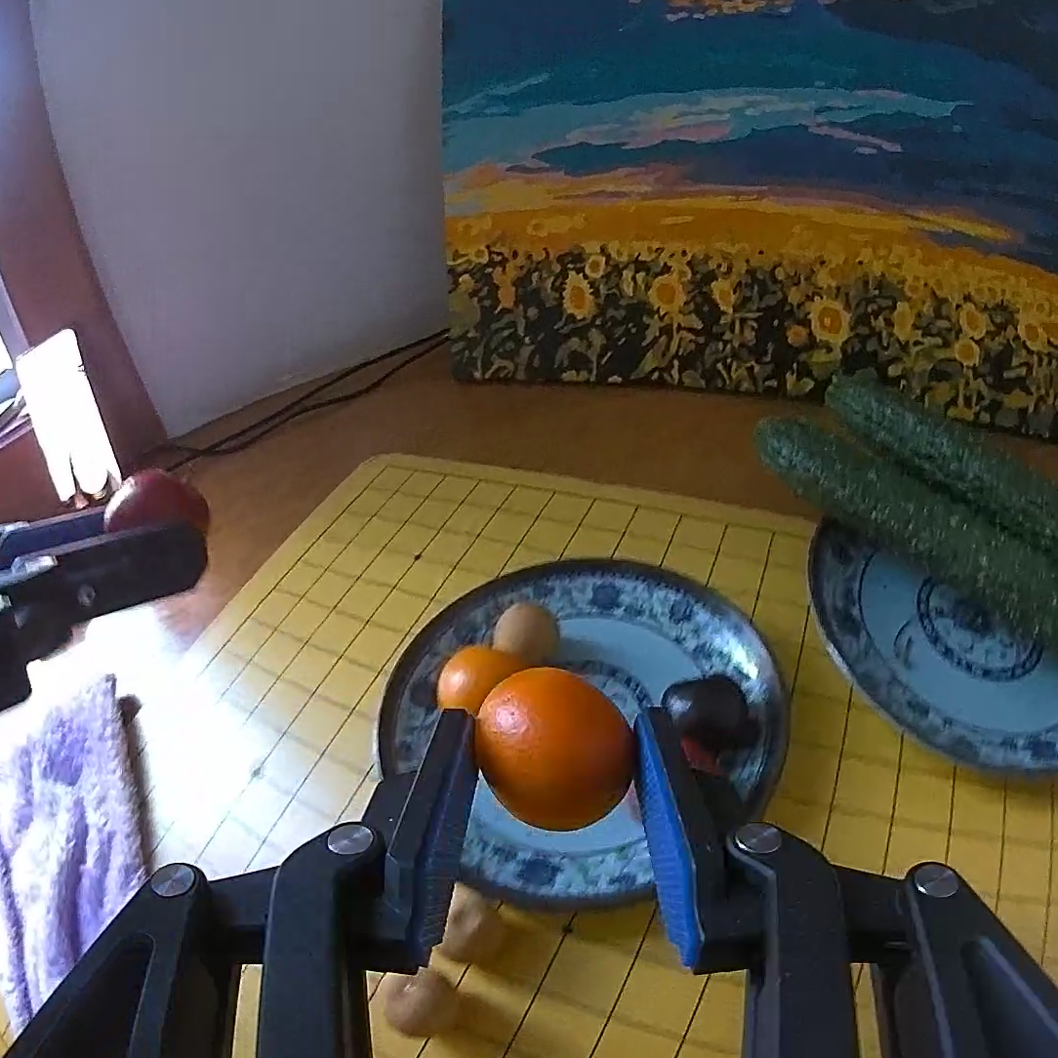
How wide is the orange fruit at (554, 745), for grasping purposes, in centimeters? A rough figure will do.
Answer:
approx. 3 centimeters
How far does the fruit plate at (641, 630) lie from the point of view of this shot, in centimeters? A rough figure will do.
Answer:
approx. 24 centimeters
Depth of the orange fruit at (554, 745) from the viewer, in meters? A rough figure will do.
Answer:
approx. 0.11 meters
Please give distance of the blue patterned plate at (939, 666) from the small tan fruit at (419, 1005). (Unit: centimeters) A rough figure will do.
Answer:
approx. 22 centimeters
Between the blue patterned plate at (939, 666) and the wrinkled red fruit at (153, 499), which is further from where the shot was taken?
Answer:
the blue patterned plate
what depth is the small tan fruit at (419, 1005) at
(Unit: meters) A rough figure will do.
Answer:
approx. 0.13 meters
